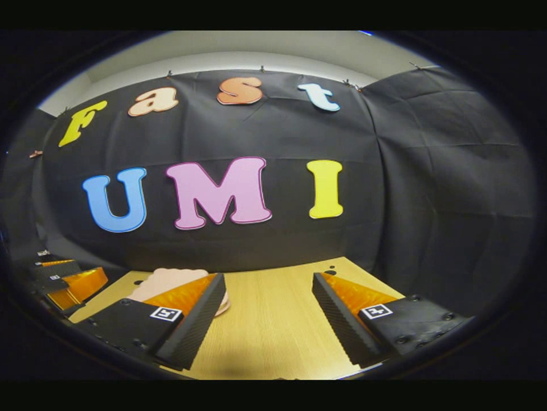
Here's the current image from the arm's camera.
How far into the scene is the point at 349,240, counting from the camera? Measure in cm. approximately 76.5 cm
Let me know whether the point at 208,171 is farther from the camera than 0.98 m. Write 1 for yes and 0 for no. 0
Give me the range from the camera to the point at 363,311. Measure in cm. approximately 6.4 cm
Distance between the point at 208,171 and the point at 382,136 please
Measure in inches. approximately 34.9 in
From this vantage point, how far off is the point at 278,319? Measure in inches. approximately 15.8 in
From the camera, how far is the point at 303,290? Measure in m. approximately 0.553 m
